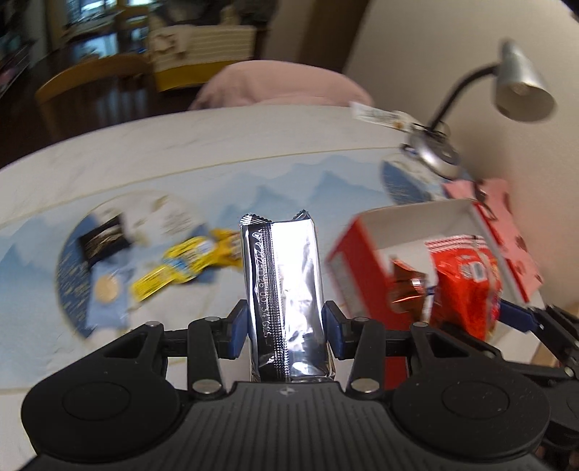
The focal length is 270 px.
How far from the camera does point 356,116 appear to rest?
2.113 feet

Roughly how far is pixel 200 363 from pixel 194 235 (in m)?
0.316

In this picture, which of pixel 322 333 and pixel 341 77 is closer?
pixel 322 333

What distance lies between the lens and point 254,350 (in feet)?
0.450

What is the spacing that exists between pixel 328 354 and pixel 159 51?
6.261 ft

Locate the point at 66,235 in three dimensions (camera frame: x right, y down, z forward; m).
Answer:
(-0.337, -0.010, 0.312)

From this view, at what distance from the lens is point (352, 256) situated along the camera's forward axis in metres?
0.317

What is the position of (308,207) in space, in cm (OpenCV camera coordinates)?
(3.5, -5.7, 43.8)

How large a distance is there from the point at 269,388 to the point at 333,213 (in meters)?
0.399

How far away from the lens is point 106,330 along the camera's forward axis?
267 millimetres

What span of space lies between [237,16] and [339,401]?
2.116 meters

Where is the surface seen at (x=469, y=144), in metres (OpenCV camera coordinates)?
(0.561, -0.300, 0.661)

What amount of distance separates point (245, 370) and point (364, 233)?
8.12 inches

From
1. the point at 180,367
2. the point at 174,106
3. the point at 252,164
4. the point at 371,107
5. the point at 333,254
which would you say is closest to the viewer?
the point at 180,367

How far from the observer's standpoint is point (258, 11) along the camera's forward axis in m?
1.363

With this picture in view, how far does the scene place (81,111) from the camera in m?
0.667

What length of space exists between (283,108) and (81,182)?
46.4 cm

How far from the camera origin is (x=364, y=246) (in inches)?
11.47

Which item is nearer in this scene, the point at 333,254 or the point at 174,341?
the point at 174,341

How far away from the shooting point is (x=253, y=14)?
137.9 cm

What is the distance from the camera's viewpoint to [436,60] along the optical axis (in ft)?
2.117

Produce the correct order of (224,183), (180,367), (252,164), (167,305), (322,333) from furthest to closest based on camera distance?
(252,164)
(224,183)
(167,305)
(180,367)
(322,333)

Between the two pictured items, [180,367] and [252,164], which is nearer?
[180,367]
